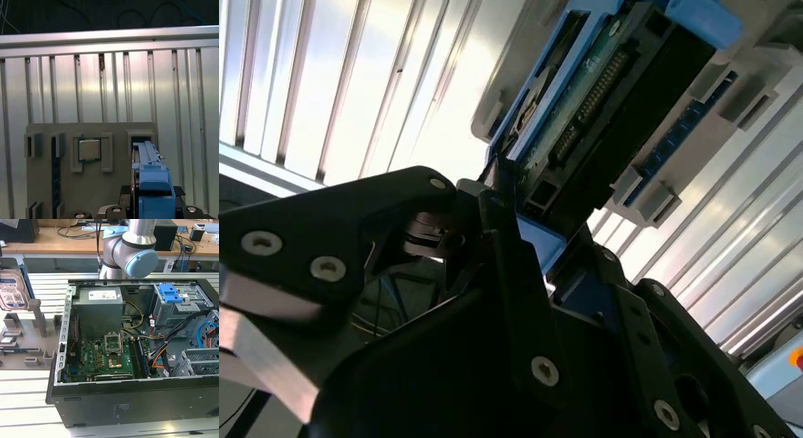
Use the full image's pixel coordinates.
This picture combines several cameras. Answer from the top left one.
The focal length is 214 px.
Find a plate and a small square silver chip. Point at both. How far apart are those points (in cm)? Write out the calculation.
Plate: at (46, 132), depth ≈ 33.6 cm
Small square silver chip: at (90, 149), depth ≈ 33.1 cm
Difference in the image plane ≈ 7.5 cm
Depth difference = 33.6 - 33.1 = 0.5 cm
Total distance = √(difference in the image plane² + depth difference²) = √(7.5² + 0.5²) = 7.5 cm
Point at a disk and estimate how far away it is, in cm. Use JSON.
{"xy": [151, 167], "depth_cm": 14.6}
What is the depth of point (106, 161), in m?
0.333
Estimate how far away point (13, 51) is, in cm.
34.1
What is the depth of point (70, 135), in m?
0.335
